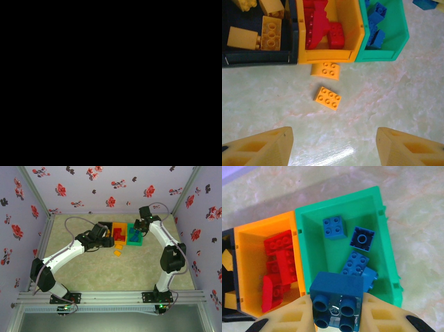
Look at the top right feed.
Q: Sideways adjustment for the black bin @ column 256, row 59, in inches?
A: 5.0 in left
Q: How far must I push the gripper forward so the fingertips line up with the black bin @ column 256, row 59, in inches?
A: 5.5 in
